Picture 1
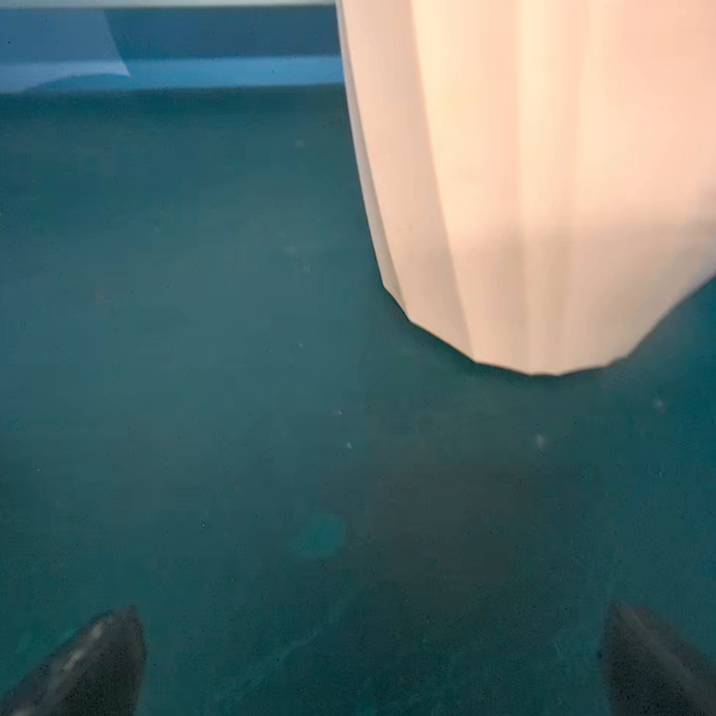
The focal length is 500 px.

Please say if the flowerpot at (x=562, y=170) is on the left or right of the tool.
right
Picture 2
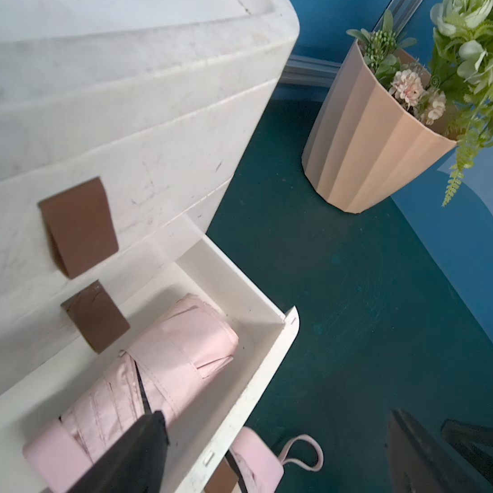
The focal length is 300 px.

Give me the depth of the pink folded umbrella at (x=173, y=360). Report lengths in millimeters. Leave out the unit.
223
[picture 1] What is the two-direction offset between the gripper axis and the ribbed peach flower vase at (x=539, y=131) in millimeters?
right: 44, up: 81
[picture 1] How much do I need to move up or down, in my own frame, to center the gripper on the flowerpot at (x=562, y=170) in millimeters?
up: 72
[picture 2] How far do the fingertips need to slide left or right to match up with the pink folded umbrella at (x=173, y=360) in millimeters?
left: 77
